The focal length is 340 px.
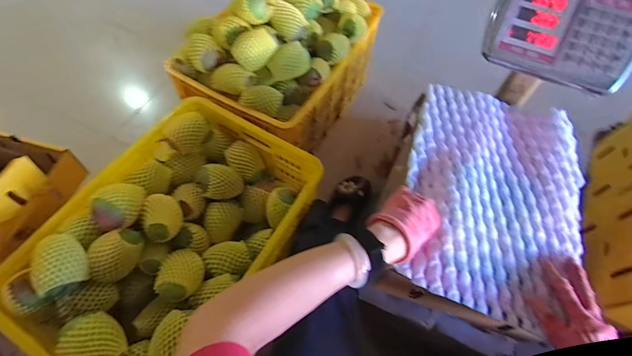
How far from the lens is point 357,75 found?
118.5 centimetres

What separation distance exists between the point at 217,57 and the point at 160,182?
13.56 inches

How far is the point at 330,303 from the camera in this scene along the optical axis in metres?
0.50

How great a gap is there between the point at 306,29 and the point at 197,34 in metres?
0.28

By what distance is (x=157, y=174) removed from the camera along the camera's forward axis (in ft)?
2.52

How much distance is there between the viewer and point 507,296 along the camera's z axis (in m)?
0.49

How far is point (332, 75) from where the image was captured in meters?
0.94

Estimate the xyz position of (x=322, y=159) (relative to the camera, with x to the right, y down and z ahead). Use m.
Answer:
(0.023, -0.060, 1.135)

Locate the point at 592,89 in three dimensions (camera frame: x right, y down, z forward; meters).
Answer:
(0.488, -0.155, 0.603)

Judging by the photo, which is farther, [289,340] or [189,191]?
[189,191]

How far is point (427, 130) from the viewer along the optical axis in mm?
619

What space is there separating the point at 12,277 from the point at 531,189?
0.91 metres

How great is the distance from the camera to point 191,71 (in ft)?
2.93

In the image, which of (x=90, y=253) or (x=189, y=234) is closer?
(x=90, y=253)

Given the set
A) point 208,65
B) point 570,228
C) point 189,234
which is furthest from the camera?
point 208,65

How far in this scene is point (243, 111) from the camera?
84.9 cm

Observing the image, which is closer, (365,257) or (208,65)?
(365,257)

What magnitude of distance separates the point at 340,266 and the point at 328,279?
0.02 m

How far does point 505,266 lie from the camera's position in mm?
509

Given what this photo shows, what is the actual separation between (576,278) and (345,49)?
0.74 m

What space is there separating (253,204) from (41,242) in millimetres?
411

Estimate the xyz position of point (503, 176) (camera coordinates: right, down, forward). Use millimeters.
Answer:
(319, -2, 582)

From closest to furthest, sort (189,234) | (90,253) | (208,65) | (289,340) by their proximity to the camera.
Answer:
(289,340), (90,253), (189,234), (208,65)
